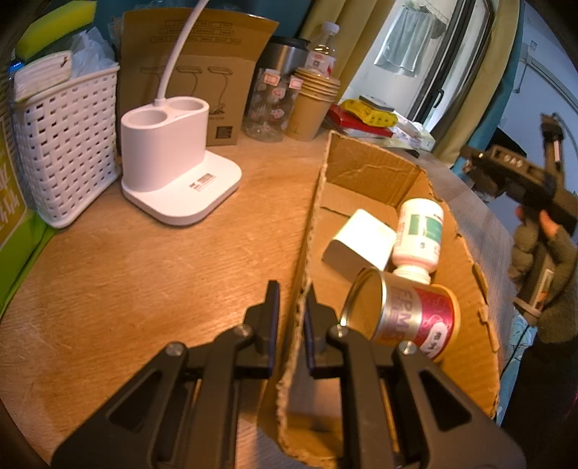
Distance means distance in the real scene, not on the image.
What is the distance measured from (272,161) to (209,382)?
0.260 m

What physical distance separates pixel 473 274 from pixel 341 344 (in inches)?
4.67

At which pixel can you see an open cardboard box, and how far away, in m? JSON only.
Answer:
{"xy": [365, 173], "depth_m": 0.247}

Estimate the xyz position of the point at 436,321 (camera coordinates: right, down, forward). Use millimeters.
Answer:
(84, 49, 97)

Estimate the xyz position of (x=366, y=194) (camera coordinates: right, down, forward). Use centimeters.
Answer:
(9.9, -4.9, 26.5)

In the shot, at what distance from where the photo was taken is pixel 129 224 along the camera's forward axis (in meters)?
0.148

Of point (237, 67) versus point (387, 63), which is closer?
point (237, 67)

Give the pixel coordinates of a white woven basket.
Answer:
(65,144)

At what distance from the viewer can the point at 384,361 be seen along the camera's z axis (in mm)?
65

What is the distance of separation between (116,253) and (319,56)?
41.6cm

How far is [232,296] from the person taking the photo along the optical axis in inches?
5.47

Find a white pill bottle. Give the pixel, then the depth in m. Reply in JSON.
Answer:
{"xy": [419, 235], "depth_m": 0.150}

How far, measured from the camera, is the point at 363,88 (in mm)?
1939

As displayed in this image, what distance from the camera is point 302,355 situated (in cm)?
12.1

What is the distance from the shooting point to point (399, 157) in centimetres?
22.4

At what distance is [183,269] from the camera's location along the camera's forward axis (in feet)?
0.461

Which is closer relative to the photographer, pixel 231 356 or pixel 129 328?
pixel 231 356

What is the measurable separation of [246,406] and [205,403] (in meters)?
0.071

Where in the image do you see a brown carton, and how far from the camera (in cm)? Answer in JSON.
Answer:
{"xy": [195, 72], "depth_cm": 17.7}

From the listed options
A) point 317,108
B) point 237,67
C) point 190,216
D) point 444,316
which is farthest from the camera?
point 317,108

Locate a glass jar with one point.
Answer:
(271, 105)

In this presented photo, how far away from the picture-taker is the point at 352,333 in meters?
0.075

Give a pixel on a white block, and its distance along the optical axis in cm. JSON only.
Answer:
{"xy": [358, 242], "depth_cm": 16.1}
